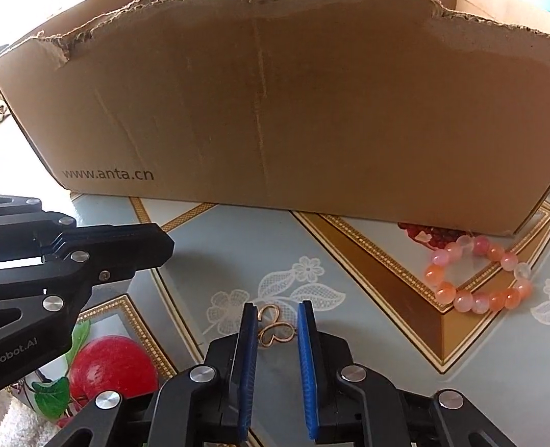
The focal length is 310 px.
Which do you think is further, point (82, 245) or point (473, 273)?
point (473, 273)

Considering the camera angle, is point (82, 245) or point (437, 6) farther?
point (82, 245)

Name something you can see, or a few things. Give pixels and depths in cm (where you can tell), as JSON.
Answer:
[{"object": "patterned tabletop", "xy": [380, 337], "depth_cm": 12.1}, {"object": "orange-pink bead bracelet", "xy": [477, 278]}, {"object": "cardboard box", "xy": [298, 107], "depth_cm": 11.5}]

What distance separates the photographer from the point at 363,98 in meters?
0.105

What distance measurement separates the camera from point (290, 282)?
0.140 m

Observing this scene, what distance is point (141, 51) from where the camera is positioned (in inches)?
3.97

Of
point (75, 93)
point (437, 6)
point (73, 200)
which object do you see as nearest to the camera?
point (437, 6)

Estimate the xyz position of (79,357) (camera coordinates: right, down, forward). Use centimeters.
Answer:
(-9.2, 6.1, 11.7)

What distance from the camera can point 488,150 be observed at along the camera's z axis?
0.350ft

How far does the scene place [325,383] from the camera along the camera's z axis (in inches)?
2.96

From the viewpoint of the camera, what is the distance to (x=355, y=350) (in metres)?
0.118

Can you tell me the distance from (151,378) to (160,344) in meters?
0.016

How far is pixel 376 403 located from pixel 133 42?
141 mm

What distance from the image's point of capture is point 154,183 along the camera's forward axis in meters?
0.169

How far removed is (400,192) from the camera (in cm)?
13.9

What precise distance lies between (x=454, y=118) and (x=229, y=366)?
0.381ft

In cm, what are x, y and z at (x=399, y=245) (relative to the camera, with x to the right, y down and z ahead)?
(6.2, 1.1, 14.8)

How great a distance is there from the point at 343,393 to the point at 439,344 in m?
0.068
